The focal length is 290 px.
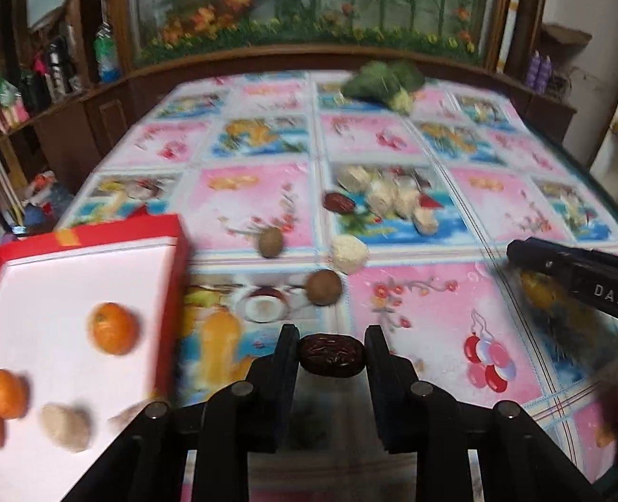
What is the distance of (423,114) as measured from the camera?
452mm

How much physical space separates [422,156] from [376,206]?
5.68 inches

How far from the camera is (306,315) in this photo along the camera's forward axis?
19.2cm

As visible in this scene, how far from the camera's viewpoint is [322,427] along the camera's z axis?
14.0 cm

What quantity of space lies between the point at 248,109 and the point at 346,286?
0.376 metres

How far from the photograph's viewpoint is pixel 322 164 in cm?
31.8

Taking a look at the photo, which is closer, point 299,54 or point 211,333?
point 211,333

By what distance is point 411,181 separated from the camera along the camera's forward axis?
30.0 cm

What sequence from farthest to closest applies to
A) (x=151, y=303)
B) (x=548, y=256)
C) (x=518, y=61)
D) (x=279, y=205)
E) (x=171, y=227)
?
(x=518, y=61) > (x=279, y=205) > (x=171, y=227) > (x=151, y=303) > (x=548, y=256)

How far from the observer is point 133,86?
106.8 centimetres

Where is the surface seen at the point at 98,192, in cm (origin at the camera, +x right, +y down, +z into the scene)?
(-25.7, -7.1, 28.3)

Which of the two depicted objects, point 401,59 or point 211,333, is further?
point 401,59

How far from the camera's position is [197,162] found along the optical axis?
0.328 m

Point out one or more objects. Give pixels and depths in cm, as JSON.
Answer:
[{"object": "worktop", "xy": [430, 316], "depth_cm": 18.9}, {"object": "dark wrinkled date", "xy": [331, 357], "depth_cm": 11.2}, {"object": "red box", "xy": [97, 231], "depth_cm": 19.9}]

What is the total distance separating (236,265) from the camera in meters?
0.222

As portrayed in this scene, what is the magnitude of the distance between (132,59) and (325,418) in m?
1.599

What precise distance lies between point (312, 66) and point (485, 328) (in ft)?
4.246

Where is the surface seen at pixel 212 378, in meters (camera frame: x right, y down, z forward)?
(-0.060, 0.077, 0.160)
